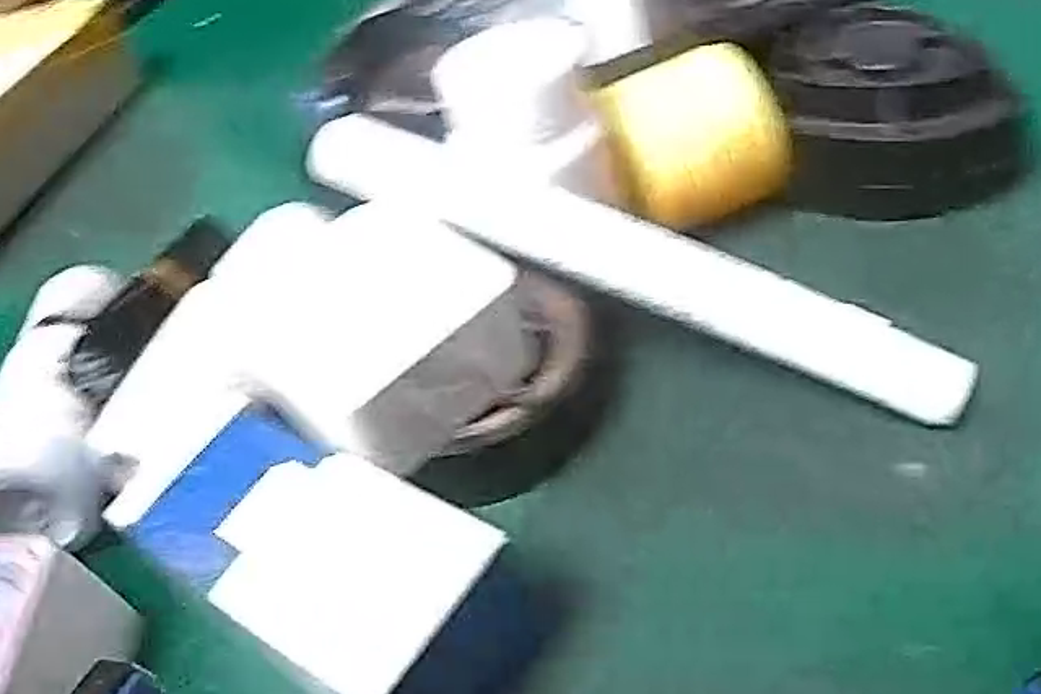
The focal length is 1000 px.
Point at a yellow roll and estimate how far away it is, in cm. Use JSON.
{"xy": [703, 127], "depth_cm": 22.3}
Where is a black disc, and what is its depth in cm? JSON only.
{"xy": [895, 95], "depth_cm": 22.5}
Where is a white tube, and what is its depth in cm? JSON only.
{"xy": [646, 260], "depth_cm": 19.8}
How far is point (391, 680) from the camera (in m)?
0.144
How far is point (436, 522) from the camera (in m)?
0.161
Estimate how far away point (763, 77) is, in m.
0.244
